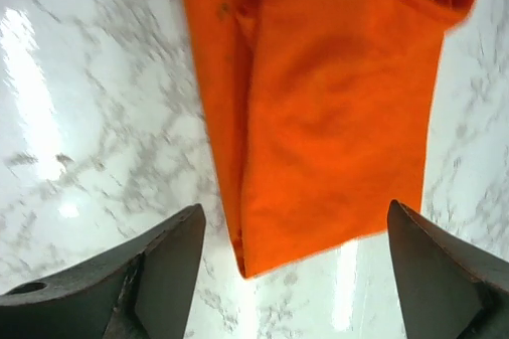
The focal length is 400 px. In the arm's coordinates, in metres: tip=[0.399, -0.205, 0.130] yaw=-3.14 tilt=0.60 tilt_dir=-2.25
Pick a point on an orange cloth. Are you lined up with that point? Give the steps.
Orange cloth: at (320, 18)
Spot straight below the gripper: (224, 127)
Offset right in the picture ≈ 0.053 m
Offset up in the picture ≈ 0.062 m
Picture right, in the arm's axes = (cos(yaw), sin(yaw)) = (cos(-3.14), sin(-3.14)) = (-1.000, -0.002)
Picture up, in the arm's axes = (-sin(yaw), cos(yaw)) = (0.002, -1.000)
Move = offset right × picture right + offset up × picture up = 0.053 × (-1.000, -0.002) + 0.062 × (0.002, -1.000) = (-0.053, -0.062) m
Target = tip + move = (0.399, -0.205) + (-0.053, -0.062) = (0.346, -0.267) m
Distance to move = √((-0.053)² + (-0.062)²) = 0.082 m
Lined up (within 0.02 m)? 0.082 ≥ 0.02, so no
